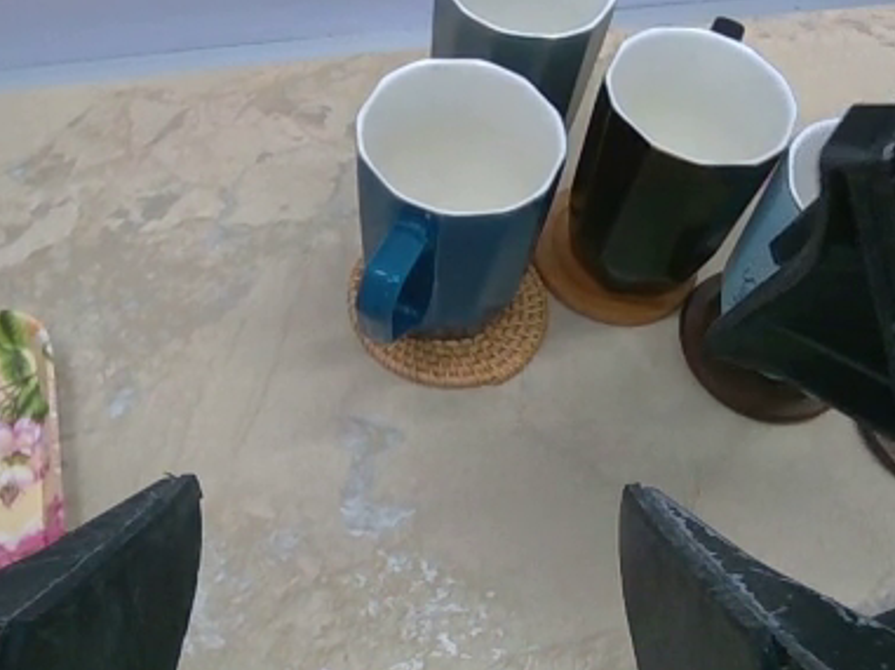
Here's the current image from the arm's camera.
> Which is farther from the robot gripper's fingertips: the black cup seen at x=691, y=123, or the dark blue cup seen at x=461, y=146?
the black cup
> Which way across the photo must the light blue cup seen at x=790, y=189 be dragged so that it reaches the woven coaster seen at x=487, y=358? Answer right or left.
left
